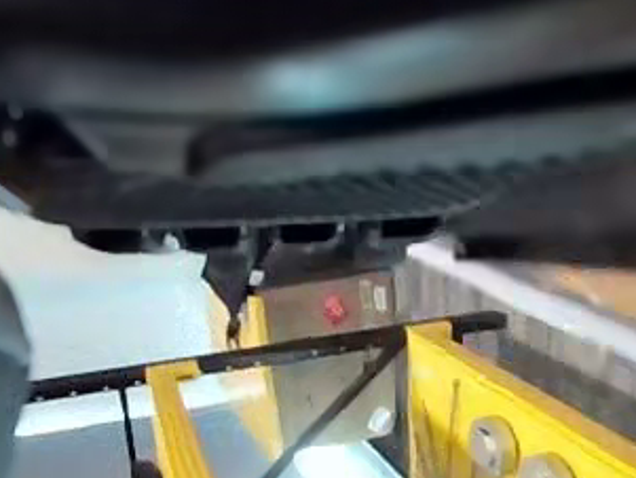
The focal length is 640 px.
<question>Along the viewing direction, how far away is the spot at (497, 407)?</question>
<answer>978 millimetres</answer>
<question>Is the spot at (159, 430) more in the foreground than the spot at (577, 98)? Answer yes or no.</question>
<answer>no</answer>
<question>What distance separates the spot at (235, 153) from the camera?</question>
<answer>65 millimetres</answer>
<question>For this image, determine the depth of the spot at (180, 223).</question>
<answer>79 millimetres</answer>
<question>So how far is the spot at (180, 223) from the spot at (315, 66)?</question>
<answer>31 millimetres</answer>
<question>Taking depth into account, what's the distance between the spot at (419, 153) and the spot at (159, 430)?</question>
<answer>879 millimetres</answer>
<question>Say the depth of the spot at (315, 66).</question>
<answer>55 millimetres</answer>
